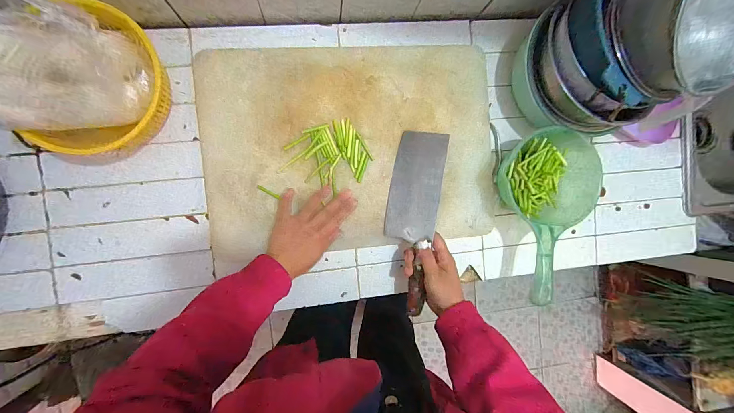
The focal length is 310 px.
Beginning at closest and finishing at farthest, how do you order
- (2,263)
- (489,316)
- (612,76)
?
(612,76), (2,263), (489,316)

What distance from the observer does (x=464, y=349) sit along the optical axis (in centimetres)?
42.6

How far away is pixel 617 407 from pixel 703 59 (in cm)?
172.1

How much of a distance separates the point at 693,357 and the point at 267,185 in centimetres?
151.9

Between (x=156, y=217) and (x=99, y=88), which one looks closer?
(x=99, y=88)

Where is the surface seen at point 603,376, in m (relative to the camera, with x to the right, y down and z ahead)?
(1.080, 0.775, 1.431)

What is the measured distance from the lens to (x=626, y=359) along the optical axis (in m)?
1.331

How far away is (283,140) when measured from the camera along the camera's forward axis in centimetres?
51.7

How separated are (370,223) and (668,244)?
2.128 feet

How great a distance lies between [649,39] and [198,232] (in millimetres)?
702

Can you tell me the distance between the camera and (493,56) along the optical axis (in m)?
0.571

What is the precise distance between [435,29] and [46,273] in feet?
2.509

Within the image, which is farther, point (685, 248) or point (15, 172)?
point (685, 248)

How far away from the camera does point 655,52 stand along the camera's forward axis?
400 mm

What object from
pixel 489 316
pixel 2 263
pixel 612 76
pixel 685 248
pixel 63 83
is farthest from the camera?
pixel 489 316

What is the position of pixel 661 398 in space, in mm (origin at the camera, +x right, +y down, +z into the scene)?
(1131, 738, 1204)

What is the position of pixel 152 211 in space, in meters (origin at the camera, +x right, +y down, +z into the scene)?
(-0.351, 0.009, 0.513)

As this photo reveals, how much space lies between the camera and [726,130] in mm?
806

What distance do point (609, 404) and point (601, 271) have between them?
2.093ft

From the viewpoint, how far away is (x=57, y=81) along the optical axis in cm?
34.5

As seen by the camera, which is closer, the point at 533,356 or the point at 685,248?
the point at 685,248

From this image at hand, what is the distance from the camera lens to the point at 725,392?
1.003m

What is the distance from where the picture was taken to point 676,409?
1.150 meters
